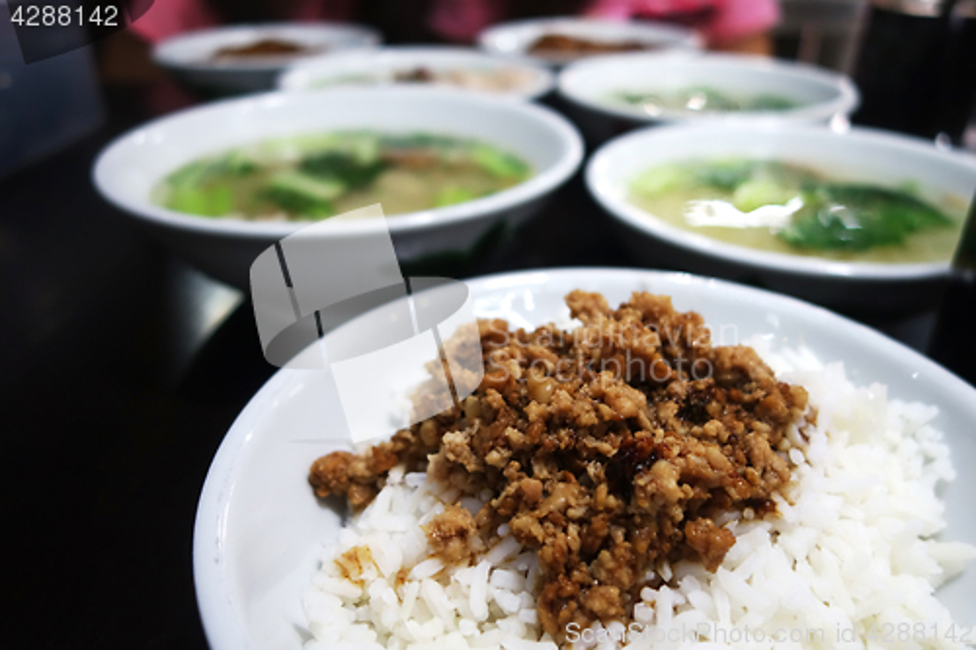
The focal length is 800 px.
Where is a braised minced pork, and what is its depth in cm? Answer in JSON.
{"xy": [596, 451], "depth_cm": 15.5}
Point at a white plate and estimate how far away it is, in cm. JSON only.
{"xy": [410, 61], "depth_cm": 43.7}
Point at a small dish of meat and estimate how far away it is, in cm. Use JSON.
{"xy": [582, 38], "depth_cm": 50.0}
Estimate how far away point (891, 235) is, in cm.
23.9
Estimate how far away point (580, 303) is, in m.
0.179
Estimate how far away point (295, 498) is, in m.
0.163
